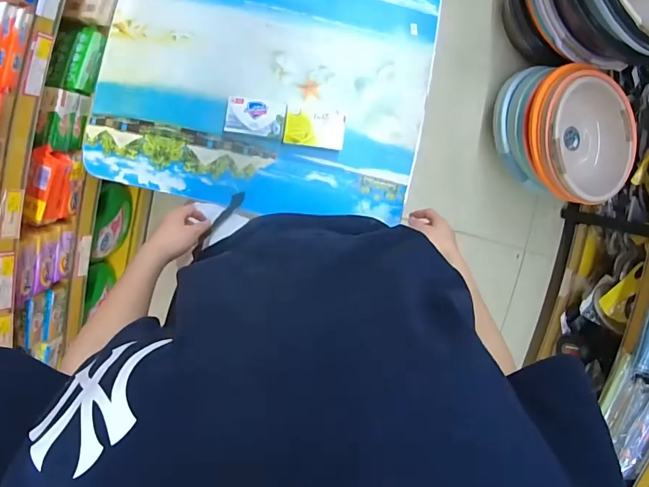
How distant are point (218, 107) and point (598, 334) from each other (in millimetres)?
1183

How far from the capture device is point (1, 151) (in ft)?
1.564

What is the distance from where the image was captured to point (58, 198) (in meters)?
0.670

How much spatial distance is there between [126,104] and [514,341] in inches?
51.74

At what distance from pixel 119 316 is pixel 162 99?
0.469 metres

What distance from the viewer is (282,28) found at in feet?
2.363

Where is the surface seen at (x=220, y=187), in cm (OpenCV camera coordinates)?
(-18.1, -9.7, 76.5)

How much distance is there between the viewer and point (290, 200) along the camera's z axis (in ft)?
2.557

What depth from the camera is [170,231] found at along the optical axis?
528 mm

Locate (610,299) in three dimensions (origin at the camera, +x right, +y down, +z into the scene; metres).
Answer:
(0.783, 0.148, 1.027)

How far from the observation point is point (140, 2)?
27.38 inches

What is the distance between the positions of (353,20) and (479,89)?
0.611 m

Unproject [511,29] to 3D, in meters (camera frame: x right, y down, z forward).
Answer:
(0.577, -0.609, 1.133)

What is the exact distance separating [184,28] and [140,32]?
0.086 m

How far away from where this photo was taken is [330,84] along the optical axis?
29.31 inches

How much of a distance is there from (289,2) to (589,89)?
2.864 ft

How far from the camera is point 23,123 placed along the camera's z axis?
1.675 ft

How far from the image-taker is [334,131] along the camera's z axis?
0.735 metres
